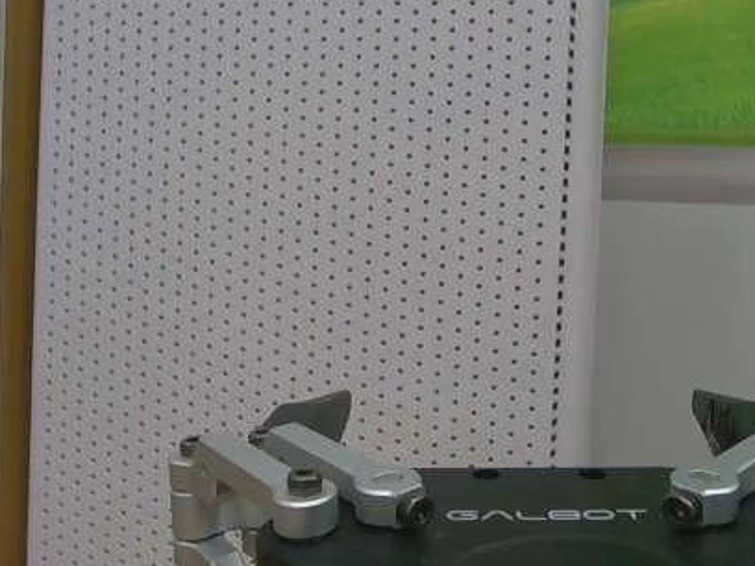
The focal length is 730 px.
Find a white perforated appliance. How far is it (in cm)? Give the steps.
Pixel: (324, 43)
Endpoints: (39, 221), (594, 233)
Size in pixels = sqrt((594 - 39)^2 + (233 - 221)^2) = 555 px
True size ≈ 53.1 cm
Distance = focal length * true size / size in pixels = 730 * 53.1 / 555 = 69.8 cm
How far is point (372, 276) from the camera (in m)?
0.649
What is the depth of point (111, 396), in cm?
69.7
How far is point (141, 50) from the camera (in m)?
0.682
